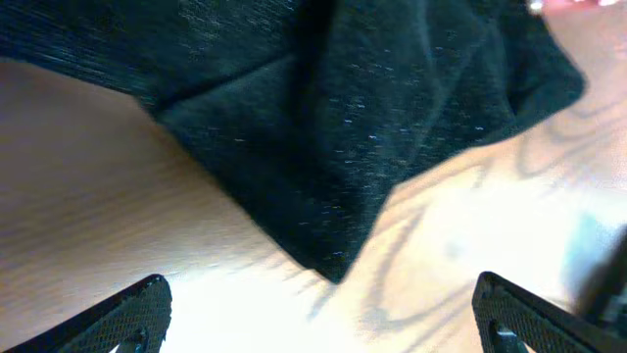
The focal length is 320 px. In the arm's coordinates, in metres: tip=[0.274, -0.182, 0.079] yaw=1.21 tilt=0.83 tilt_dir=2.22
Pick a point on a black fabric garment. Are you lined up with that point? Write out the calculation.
Black fabric garment: pixel (318, 96)
Going straight down, the gripper lands at: (229, 270)
Offset right in the picture ≈ 0.037 m
Offset up in the picture ≈ 0.097 m
Picture right, in the arm's axes = (cos(yaw), sin(yaw)) = (cos(1.21), sin(1.21)) = (0.353, 0.936)
Picture up, in the arm's axes = (-sin(yaw), cos(yaw)) = (-0.936, 0.353)
Move = offset right · picture right + offset up · picture up = 0.037 · (0.353, 0.936) + 0.097 · (-0.936, 0.353) = (-0.078, 0.069) m
Goal = tip + move = (0.274, -0.182) + (-0.078, 0.069) = (0.196, -0.113) m
Length of the move = √((-0.078)² + 0.069²) = 0.104 m
Lined up (within 0.02 m)? 0.104 ≥ 0.02, so no
